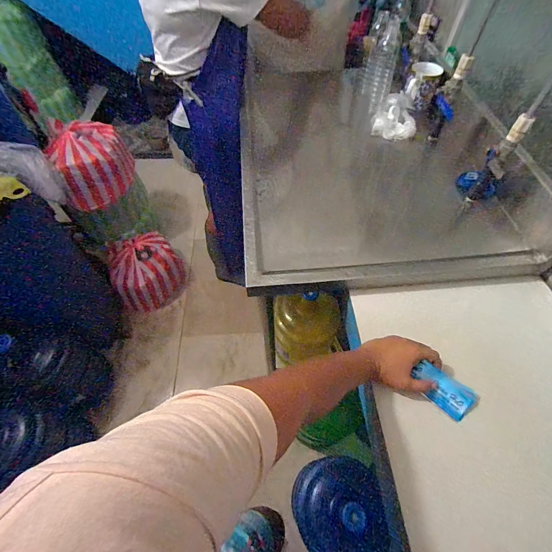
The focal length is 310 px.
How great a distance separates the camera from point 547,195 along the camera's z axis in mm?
607

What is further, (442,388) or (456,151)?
(456,151)

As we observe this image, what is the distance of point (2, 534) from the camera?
11.9 centimetres

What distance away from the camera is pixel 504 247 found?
0.674 meters

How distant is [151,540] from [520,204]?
813mm

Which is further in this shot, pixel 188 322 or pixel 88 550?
pixel 188 322

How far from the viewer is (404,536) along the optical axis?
42.2cm

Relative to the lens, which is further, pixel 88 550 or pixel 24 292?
pixel 24 292

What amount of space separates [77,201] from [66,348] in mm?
582

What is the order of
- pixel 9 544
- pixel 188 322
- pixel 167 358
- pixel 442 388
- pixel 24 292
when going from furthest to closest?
pixel 188 322 > pixel 167 358 > pixel 24 292 > pixel 442 388 > pixel 9 544

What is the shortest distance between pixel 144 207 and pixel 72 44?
3.904 ft

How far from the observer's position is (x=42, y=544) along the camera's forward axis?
120 millimetres

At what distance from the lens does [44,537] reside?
12.2 cm

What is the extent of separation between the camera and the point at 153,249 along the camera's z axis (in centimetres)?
146.5

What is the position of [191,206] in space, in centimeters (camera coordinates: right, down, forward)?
(-51.3, -42.0, 184.5)

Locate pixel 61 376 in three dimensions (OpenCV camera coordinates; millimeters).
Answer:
(-779, 364, 1108)

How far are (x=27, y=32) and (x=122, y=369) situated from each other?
185.7 centimetres

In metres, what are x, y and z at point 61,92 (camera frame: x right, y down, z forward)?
(-1.338, -1.145, 1.906)

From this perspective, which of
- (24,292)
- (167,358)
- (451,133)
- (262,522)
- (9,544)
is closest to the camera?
(9,544)

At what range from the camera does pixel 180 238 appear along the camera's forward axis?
5.825 ft

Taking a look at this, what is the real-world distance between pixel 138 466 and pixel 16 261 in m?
1.236

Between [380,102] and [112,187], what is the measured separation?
3.675 feet

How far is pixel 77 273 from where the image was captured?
1.283m
